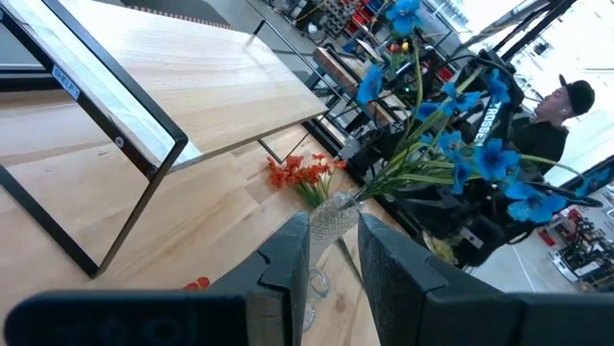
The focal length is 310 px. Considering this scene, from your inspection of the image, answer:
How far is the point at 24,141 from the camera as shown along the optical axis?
1.051ft

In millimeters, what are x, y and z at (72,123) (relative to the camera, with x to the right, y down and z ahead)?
(-286, -63, 372)

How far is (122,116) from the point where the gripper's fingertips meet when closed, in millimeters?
197

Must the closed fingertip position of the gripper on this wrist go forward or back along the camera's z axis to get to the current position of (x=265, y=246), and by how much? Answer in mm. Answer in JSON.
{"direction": "back", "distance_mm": 31}

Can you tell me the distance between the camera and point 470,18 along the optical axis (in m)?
3.670

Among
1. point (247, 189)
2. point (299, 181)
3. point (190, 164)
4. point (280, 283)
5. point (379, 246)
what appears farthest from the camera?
point (299, 181)

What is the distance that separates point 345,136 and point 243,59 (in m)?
0.547

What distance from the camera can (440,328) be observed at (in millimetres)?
54

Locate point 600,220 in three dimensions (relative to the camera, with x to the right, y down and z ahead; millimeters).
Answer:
(3289, 502, 3474)

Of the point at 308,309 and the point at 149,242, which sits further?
the point at 149,242

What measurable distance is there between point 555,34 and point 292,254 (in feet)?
15.657

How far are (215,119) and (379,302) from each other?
0.264 meters

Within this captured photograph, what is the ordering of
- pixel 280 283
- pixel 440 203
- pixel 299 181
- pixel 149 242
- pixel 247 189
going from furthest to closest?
pixel 299 181
pixel 247 189
pixel 440 203
pixel 149 242
pixel 280 283

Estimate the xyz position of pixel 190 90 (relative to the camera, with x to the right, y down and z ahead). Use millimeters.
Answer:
(-119, -85, 310)

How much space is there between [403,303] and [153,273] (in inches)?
12.48

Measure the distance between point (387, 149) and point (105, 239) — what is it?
2.090 feet

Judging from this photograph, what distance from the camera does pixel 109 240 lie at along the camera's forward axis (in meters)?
0.311

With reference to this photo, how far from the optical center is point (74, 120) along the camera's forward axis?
37.7 centimetres

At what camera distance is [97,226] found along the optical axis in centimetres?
31.2

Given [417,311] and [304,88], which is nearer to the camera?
[417,311]

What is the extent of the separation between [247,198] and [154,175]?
28.1cm

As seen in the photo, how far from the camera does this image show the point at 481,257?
389 mm

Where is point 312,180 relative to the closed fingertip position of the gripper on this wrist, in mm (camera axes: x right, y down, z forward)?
(-3, -11, 510)

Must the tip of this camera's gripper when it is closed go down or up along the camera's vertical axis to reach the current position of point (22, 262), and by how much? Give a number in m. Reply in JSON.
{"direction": "down", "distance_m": 0.052}

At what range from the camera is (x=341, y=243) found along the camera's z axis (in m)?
0.578

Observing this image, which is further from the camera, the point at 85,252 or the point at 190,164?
the point at 85,252

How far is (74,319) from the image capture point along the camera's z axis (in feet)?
0.117
